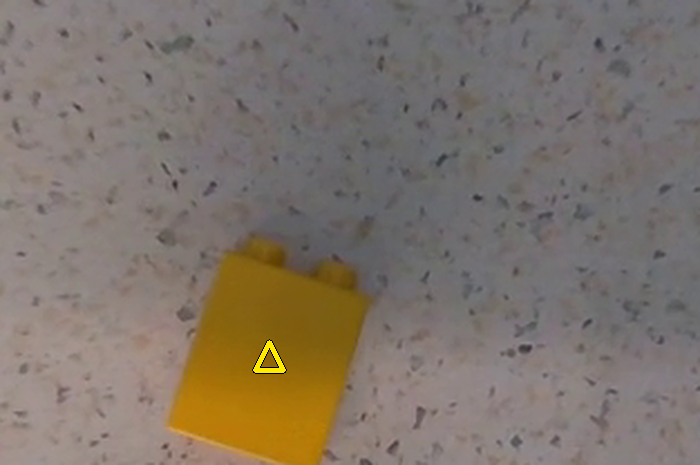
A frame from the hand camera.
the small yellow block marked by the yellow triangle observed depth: 17.6 cm.
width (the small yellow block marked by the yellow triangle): 3.1 cm.
